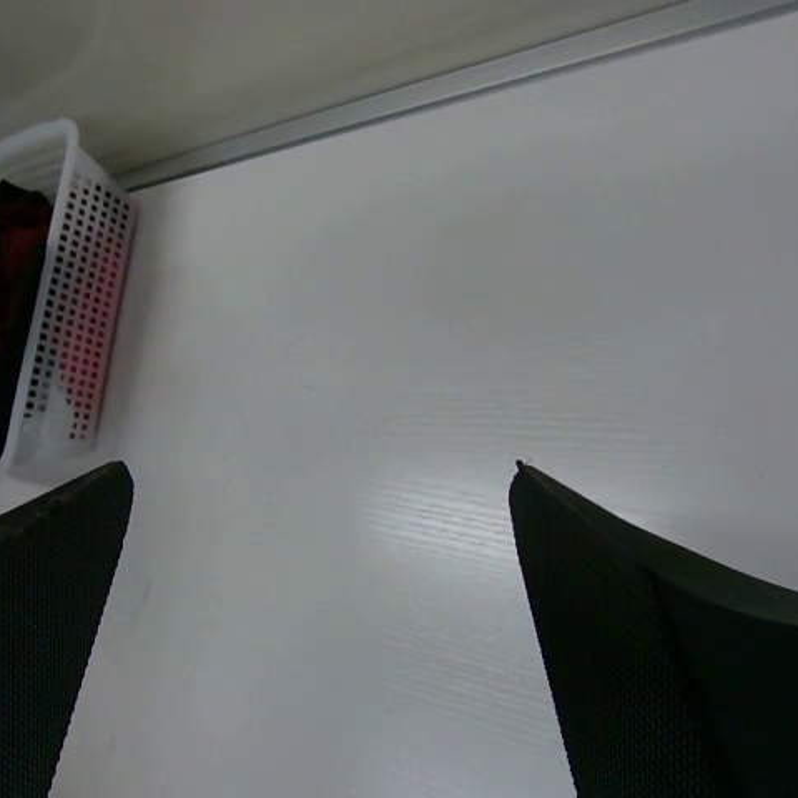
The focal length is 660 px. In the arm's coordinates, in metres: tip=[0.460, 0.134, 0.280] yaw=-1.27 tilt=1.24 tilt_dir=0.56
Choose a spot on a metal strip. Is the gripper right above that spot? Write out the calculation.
Metal strip: at (463, 75)
Spot straight below the gripper: (626, 538)
Error right in the image ≈ -0.077 m
Error up in the image ≈ 0.338 m
Image right, in the arm's axes = (cos(yaw), sin(yaw)) = (cos(-1.27), sin(-1.27)) = (0.296, -0.955)
Image up, in the arm's axes = (-sin(yaw), cos(yaw)) = (0.955, 0.296)
Move = error right · image right + error up · image up = -0.077 · (0.296, -0.955) + 0.338 · (0.955, 0.296) = (0.300, 0.174) m
Goal = tip + move = (0.460, 0.134) + (0.300, 0.174) = (0.760, 0.308) m
Distance to move = √(0.300² + 0.174²) = 0.347 m
Lined up (within 0.02 m)? 0.347 ≥ 0.02, so no
